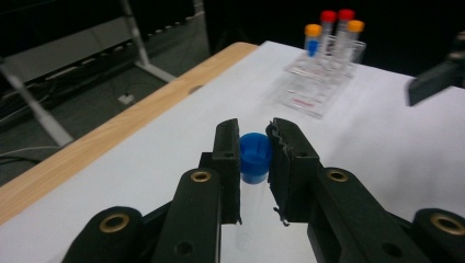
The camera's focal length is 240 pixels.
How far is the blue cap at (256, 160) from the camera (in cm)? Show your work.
True span ≈ 2.0 cm
Opposite edges: (256, 133), (256, 183)
Span in the image = 183 - 133 = 50 px
Depth = focal length · true span / span in the image = 240 · 2.0 / 50 = 9.6 cm
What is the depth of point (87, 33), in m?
1.473
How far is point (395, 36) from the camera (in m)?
0.767
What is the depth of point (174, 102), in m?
0.494
